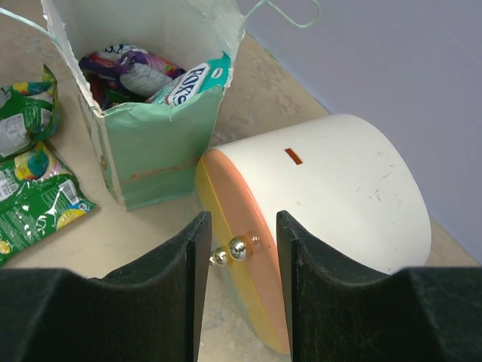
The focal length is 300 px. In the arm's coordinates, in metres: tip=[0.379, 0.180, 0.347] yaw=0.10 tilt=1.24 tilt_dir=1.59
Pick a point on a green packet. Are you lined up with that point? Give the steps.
Green packet: at (42, 199)
Going straight down, the gripper lands at: (196, 265)
Gap right in the picture: about -0.220 m
Gap up in the picture: about 0.083 m
Picture right, in the arm's axes = (cos(yaw), sin(yaw)) = (cos(0.10), sin(0.10)) = (0.995, 0.100)
Picture up, in the arm's axes = (-sin(yaw), cos(yaw)) = (-0.100, 0.995)
Move = gap right * picture right + gap up * picture up = -0.220 * (0.995, 0.100) + 0.083 * (-0.100, 0.995) = (-0.227, 0.061) m
Target = tip + move = (0.379, 0.180) + (-0.227, 0.061) = (0.152, 0.241) m
Distance to move = sqrt((-0.227)^2 + 0.061^2) = 0.235 m
Lined up (within 0.02 m)? 0.235 >= 0.02, so no
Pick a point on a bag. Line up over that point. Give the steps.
Bag: at (149, 146)
Going straight down, the gripper lands at: (196, 265)
Gap right in the picture: about -0.064 m
Gap up in the picture: about 0.094 m
Picture right, in the arm's axes = (cos(yaw), sin(yaw)) = (cos(0.10), sin(0.10)) = (0.995, 0.100)
Picture up, in the arm's axes = (-sin(yaw), cos(yaw)) = (-0.100, 0.995)
Move = gap right * picture right + gap up * picture up = -0.064 * (0.995, 0.100) + 0.094 * (-0.100, 0.995) = (-0.073, 0.087) m
Target = tip + move = (0.379, 0.180) + (-0.073, 0.087) = (0.306, 0.267) m
Distance to move = sqrt((-0.073)^2 + 0.087^2) = 0.114 m
Lined up already (within 0.02 m)? 0.114 >= 0.02, so no
